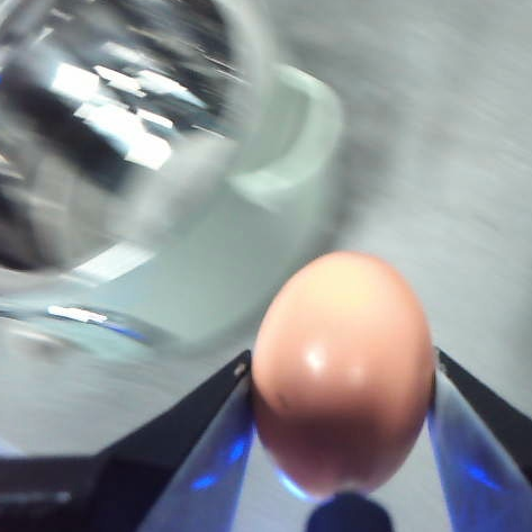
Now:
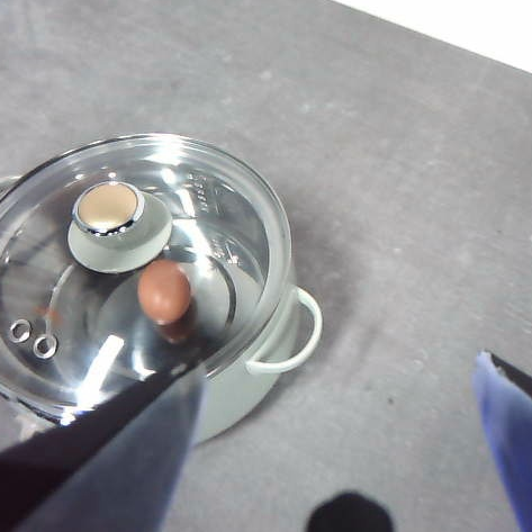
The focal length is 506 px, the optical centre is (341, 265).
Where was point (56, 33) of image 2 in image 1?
out of view
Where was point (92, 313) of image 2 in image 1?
[96, 207]
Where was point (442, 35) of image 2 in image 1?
out of view
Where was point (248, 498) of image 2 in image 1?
hidden
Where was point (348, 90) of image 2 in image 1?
out of view
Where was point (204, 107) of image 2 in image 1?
out of view
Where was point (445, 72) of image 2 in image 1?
out of view
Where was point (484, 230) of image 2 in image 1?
out of view
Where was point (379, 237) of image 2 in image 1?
[421, 25]
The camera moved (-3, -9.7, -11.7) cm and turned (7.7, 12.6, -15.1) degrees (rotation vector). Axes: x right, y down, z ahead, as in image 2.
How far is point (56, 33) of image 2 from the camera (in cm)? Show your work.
Match in image 1: out of view, so can't triangulate
Estimated depth ≈ 71.5 cm
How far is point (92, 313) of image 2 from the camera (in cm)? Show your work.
Match in image 1: (96, 207)
Lens distortion: small
Without the rotation = (96, 207) rotated by (-7.7, -12.6, 15.1) degrees = (-35, 186)
Disparity in x = -35 − 92 = -127 px
Pixels from centre = -35 − 341 = -376 px
Depth = (focal length × move right − pixels from centre × move ahead) ÷ disparity = (506 × (-3) − (-376) × (-11.7)) ÷ (-127) = (-1518 − 4399.2) ÷ (-127) = -5917.2 ÷ (-127) = 46.6 cm
